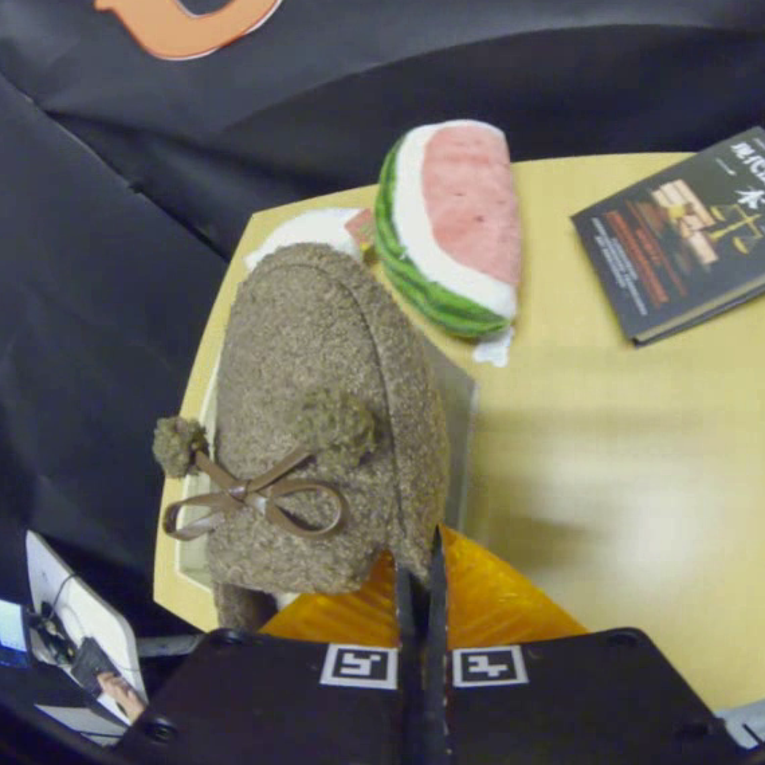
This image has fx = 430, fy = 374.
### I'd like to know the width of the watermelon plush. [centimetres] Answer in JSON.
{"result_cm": 14.2}

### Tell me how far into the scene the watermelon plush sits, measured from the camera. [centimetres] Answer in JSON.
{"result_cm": 39.9}

